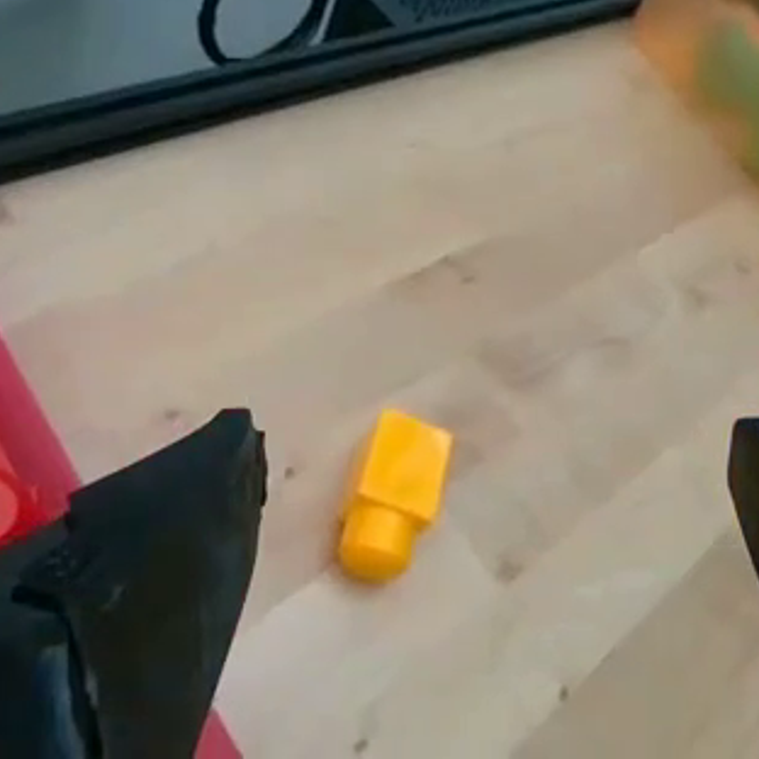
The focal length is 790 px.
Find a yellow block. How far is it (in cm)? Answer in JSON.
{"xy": [390, 495], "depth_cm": 29.4}
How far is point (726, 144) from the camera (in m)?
0.552
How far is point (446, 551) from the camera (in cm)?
32.5
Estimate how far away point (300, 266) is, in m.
0.369
